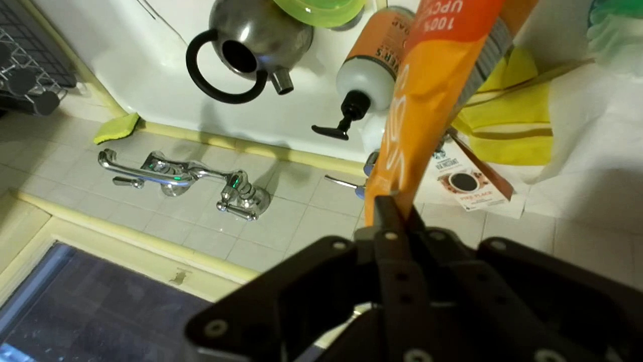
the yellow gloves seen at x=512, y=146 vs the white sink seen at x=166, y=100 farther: the white sink
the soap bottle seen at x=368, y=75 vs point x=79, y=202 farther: point x=79, y=202
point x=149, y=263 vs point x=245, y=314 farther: point x=149, y=263
